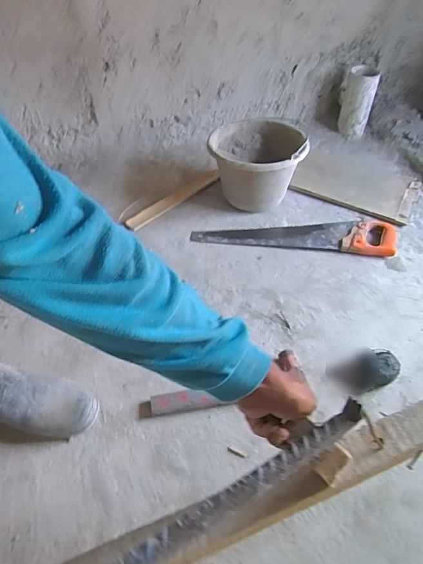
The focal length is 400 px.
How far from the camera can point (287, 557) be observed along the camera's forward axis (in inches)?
21.88

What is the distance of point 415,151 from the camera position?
3.846 ft

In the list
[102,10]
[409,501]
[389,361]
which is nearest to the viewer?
[409,501]

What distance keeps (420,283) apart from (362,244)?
6.05 inches

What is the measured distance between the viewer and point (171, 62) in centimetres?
102.0

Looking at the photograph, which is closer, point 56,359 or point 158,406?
point 158,406

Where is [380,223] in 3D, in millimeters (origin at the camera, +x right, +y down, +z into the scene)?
(422, -145, 987)

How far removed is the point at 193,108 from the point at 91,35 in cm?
31.9

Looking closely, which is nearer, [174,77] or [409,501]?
[409,501]

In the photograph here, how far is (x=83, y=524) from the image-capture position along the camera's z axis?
57.7 centimetres

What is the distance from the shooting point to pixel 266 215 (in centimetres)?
101.1

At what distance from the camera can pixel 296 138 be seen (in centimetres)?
100.1

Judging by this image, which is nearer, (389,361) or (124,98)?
(389,361)

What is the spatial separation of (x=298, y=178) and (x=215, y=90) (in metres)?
0.34

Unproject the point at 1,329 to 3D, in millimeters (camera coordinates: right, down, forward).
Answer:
(-413, 93, 778)

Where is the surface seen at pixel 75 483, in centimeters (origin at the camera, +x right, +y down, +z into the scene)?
(-21.0, 31.1, 61.2)

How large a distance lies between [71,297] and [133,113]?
0.96 meters

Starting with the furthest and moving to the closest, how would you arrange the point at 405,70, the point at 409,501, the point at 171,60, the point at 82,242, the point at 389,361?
1. the point at 405,70
2. the point at 171,60
3. the point at 389,361
4. the point at 409,501
5. the point at 82,242

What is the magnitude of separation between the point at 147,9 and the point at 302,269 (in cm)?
69.7

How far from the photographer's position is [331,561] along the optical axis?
1.823ft

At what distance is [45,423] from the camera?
623mm

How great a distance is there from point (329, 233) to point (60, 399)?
0.70m

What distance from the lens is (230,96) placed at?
1.14m
